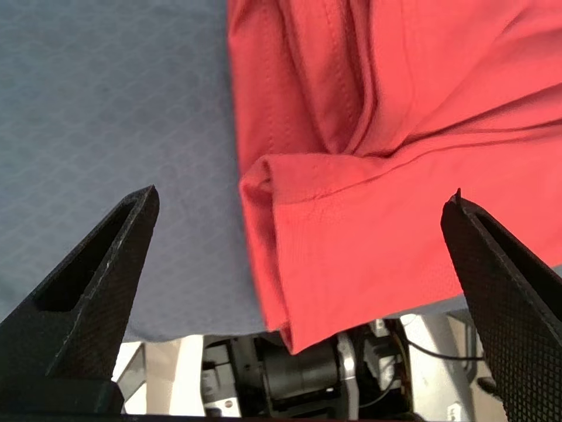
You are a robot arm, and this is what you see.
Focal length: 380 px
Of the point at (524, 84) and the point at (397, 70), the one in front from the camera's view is the point at (397, 70).
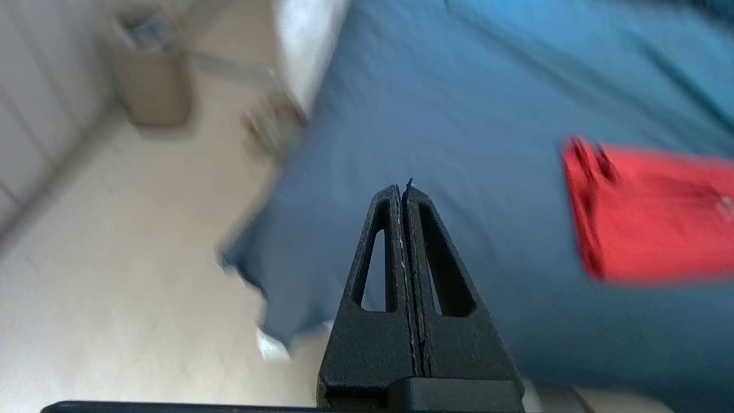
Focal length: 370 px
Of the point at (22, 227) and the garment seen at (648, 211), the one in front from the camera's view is the garment seen at (648, 211).
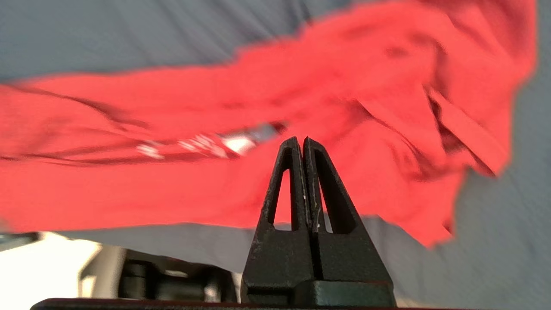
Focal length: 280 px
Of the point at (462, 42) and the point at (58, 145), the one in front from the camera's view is the point at (462, 42).
